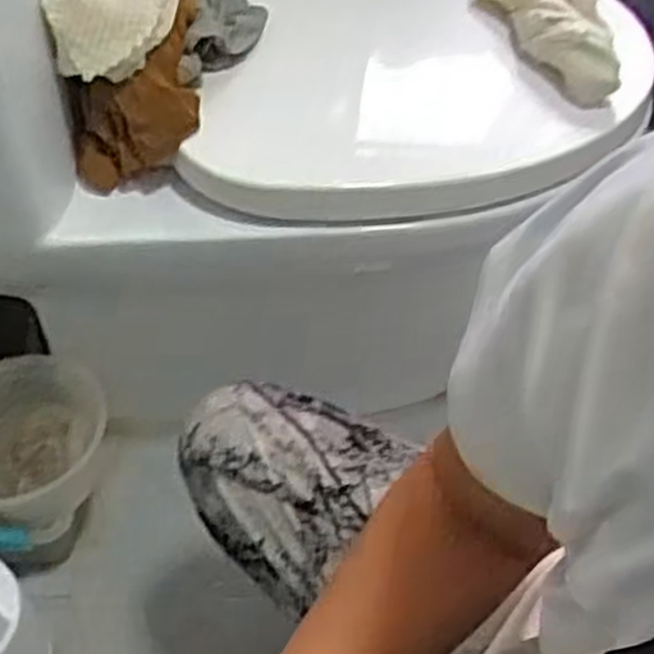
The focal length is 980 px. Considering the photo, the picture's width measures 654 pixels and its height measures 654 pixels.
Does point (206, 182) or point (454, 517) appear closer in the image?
point (454, 517)

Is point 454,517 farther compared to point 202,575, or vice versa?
point 202,575

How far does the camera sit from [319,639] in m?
0.498

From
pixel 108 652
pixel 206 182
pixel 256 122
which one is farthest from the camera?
pixel 256 122

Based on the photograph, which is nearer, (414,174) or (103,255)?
(103,255)

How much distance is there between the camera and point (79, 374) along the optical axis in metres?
1.051

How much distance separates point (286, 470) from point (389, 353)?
18.36 inches

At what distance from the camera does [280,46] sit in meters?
1.144

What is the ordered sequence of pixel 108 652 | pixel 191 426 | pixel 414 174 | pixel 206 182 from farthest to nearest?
pixel 414 174, pixel 108 652, pixel 206 182, pixel 191 426

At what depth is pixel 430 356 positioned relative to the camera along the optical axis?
1162mm

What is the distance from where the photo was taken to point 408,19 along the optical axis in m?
1.230

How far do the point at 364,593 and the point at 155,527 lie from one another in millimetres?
623

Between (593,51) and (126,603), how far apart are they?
2.301ft

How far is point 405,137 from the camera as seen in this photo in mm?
1347

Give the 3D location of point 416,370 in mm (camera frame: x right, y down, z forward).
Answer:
(107, 52, 1183)

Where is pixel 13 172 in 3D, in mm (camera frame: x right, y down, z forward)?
(-271, -134, 837)

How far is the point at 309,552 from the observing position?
2.227ft

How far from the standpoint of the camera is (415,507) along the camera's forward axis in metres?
0.496

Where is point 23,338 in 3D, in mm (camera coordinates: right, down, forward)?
(-309, 12, 993)

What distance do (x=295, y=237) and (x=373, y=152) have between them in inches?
20.63

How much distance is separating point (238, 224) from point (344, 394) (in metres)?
0.416

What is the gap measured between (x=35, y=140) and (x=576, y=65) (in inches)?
18.61

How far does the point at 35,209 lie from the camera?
0.884 meters
